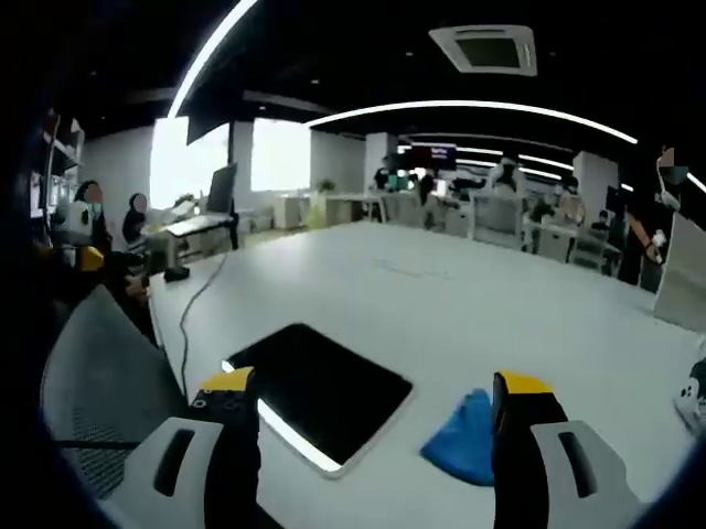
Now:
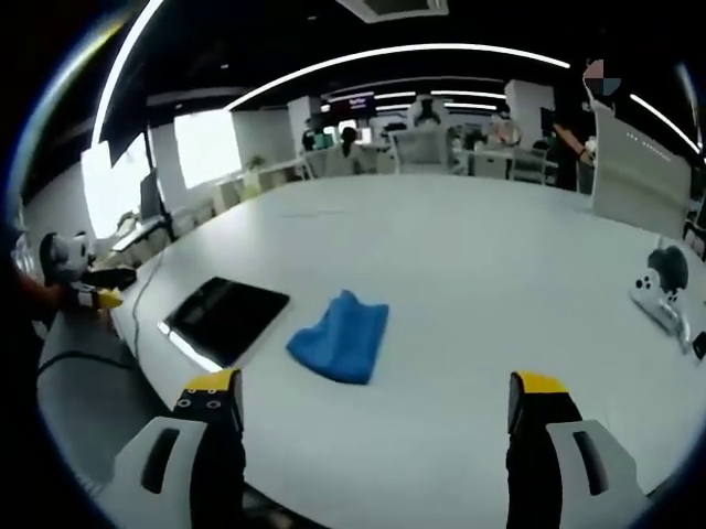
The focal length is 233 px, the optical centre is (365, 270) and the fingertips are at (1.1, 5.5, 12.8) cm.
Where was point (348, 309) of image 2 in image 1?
[487, 412]
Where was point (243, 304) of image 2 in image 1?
[348, 376]
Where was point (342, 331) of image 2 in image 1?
[483, 435]
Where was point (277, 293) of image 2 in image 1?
[396, 375]
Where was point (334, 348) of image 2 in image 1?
[477, 452]
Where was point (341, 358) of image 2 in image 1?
[483, 463]
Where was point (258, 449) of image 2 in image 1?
out of view
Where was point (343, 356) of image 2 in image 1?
[485, 461]
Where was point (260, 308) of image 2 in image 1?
[377, 390]
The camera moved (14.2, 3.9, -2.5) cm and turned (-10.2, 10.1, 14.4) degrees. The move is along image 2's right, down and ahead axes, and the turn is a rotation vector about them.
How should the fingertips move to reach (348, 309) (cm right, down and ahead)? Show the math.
Same point in image 1: (487, 412)
Lens distortion: too large to triangulate
Depth ≈ 25.8 cm
Right of the camera = (x - centre x) · depth / focal length = (348 - 365) · 25.8 / 233 = -1.9 cm
Down from the camera = (y - centre y) · depth / focal length = (309 - 270) · 25.8 / 233 = 4.3 cm
From the fingertips = (right, down, depth) - fingertips = (-1.9, 4.3, 25.8) - (1.1, 5.5, 12.8) = (-3.0, -1.2, 13.0) cm
Between the fingers? no
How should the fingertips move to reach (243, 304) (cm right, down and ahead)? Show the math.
Same point in image 1: (348, 376)
Lens distortion: too large to triangulate
Depth ≈ 31.1 cm
Right of the camera ≈ -18.3 cm
Down from the camera ≈ 5.2 cm
From the fingertips = (right, down, depth) - fingertips = (-18.3, 5.2, 31.1) - (1.1, 5.5, 12.8) = (-19.4, -0.3, 18.3) cm
Between the fingers? no
